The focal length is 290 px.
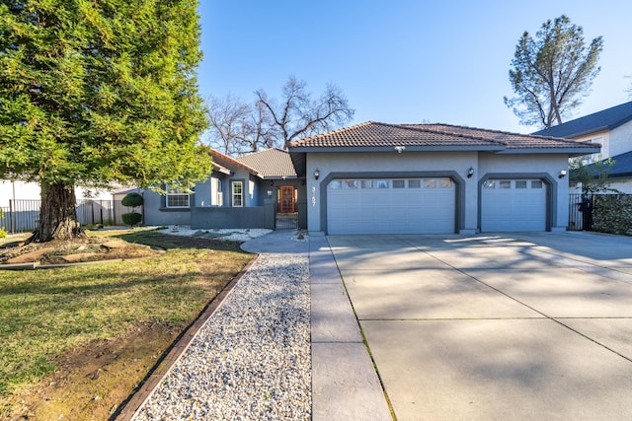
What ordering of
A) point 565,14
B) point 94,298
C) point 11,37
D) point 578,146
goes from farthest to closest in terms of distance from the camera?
1. point 565,14
2. point 578,146
3. point 11,37
4. point 94,298

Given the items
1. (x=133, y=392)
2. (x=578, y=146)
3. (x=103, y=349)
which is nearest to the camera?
(x=133, y=392)

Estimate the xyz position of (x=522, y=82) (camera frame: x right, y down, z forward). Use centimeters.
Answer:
(1854, -1150, 2559)

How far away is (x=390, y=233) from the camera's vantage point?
35.4 ft

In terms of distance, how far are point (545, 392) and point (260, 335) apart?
2.53 metres

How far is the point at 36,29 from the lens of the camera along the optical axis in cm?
538

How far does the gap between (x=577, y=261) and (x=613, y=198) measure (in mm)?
7544

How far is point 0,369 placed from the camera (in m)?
2.48

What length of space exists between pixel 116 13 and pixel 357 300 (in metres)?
7.90

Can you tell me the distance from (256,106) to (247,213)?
916 inches

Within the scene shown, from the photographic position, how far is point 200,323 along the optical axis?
11.1ft

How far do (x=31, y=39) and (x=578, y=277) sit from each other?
36.2 ft

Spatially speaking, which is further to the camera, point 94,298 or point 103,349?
point 94,298

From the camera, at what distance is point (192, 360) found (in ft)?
8.58

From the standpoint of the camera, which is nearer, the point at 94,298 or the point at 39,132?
the point at 94,298

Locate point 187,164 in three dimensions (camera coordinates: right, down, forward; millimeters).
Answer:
(-3503, -1262, 7766)

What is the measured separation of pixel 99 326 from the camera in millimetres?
3338

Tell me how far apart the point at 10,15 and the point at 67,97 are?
4.86 feet

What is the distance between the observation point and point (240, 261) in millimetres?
6961

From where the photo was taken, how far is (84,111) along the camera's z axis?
6.01m

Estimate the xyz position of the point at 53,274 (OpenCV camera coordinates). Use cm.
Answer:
(-521, 127, 567)

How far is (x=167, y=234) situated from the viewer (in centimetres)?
1180

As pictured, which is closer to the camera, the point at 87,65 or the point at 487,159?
the point at 87,65
